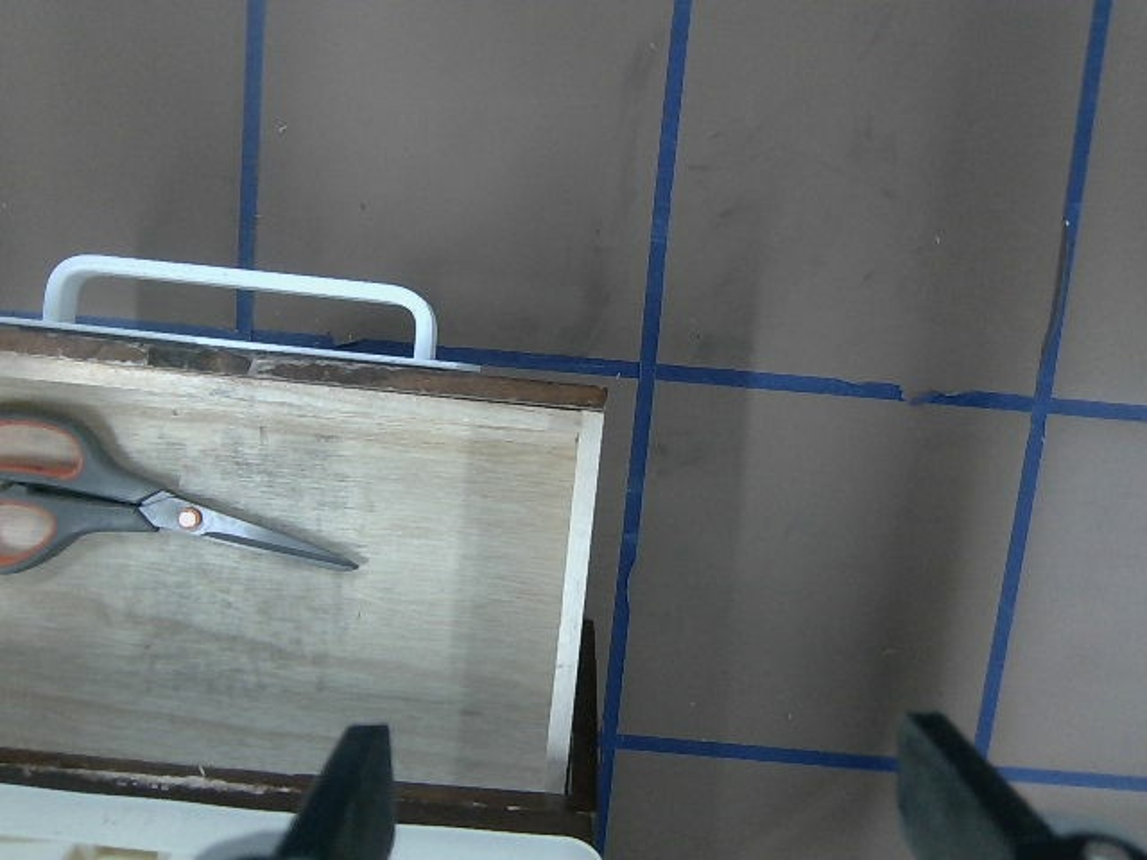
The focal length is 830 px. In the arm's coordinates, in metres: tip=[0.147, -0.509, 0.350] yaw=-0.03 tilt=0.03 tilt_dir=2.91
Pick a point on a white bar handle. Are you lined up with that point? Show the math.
White bar handle: pixel (74, 273)
Spot straight below the gripper: (613, 475)
Offset right in the image ≈ -0.231 m
Offset up in the image ≈ 0.111 m
Image right, in the arm's axes = (cos(yaw), sin(yaw)) = (cos(-0.03), sin(-0.03)) = (1.000, -0.030)
Image up, in the arm's axes = (-sin(yaw), cos(yaw)) = (0.030, 1.000)
Move = offset right · image right + offset up · image up = -0.231 · (1.000, -0.030) + 0.111 · (0.030, 1.000) = (-0.228, 0.118) m
Goal = tip + move = (0.147, -0.509) + (-0.228, 0.118) = (-0.081, -0.391) m
Length of the move = √((-0.228)² + 0.118²) = 0.257 m
Lined up (within 0.02 m)? 0.257 ≥ 0.02, so no
